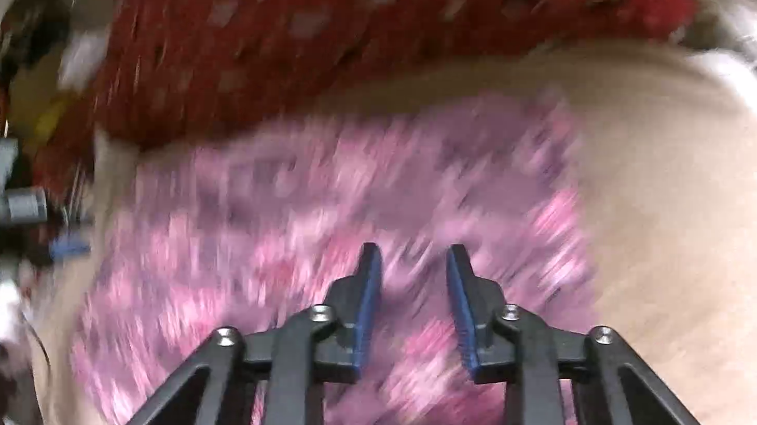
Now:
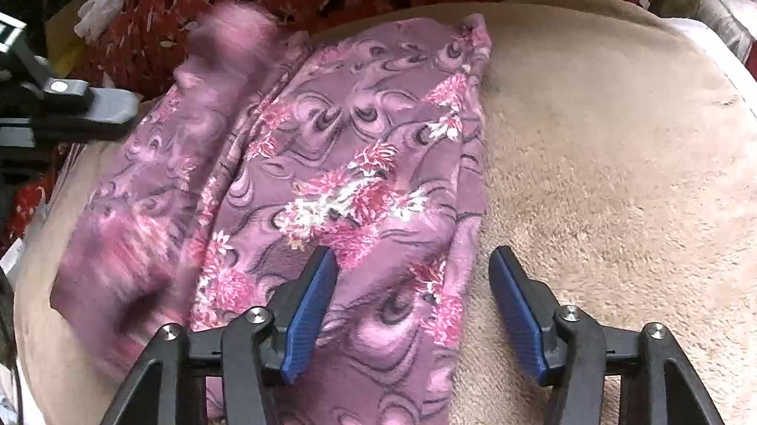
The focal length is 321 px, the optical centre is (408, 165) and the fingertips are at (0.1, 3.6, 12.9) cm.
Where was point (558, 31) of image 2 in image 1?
[616, 98]
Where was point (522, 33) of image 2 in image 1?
[584, 102]
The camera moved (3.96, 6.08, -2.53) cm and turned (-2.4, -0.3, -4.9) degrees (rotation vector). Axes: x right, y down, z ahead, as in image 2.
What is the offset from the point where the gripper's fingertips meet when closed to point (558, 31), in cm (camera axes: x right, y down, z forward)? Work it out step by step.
Same point in image 1: (616, 98)
Lens distortion: too large to triangulate
Depth by eye: about 20.0 cm
Right of the camera: about 10.9 cm
Down from the camera: about -9.7 cm
From the fingertips = (right, down, depth) - fingertips = (10.9, -9.7, 20.0) - (0.1, 3.6, 12.9) = (10.8, -13.3, 7.1) cm
Between the fingers? no
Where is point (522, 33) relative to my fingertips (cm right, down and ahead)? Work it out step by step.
Same point in image 1: (584, 102)
Lens distortion: too large to triangulate
Depth by eye: about 20.9 cm
Right of the camera: about 8.3 cm
Down from the camera: about -9.6 cm
From the fingertips = (right, down, depth) - fingertips = (8.3, -9.6, 20.9) - (0.1, 3.6, 12.9) = (8.2, -13.2, 8.0) cm
Between the fingers? no
